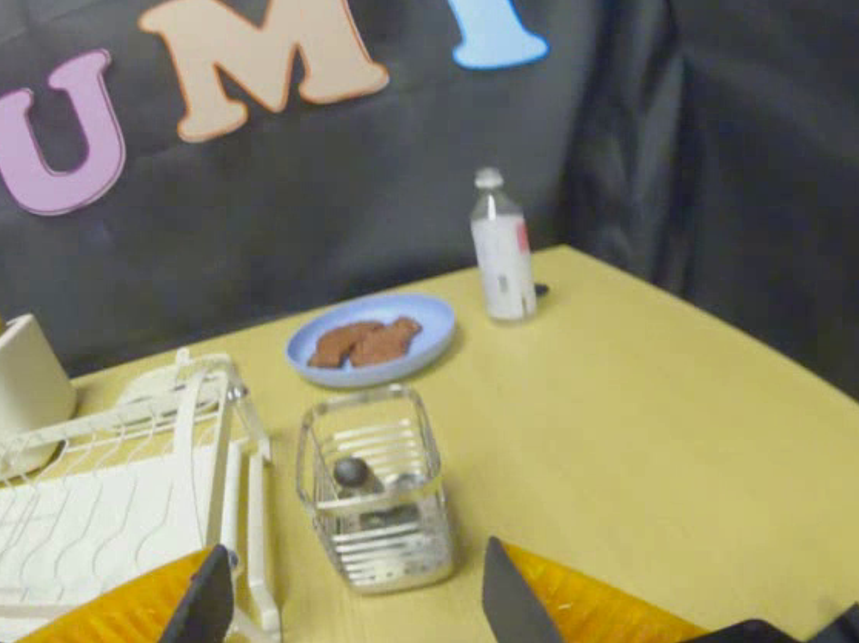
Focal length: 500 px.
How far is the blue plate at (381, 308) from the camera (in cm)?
59.8
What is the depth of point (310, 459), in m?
0.301
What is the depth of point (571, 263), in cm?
70.7
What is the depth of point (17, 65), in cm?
56.4
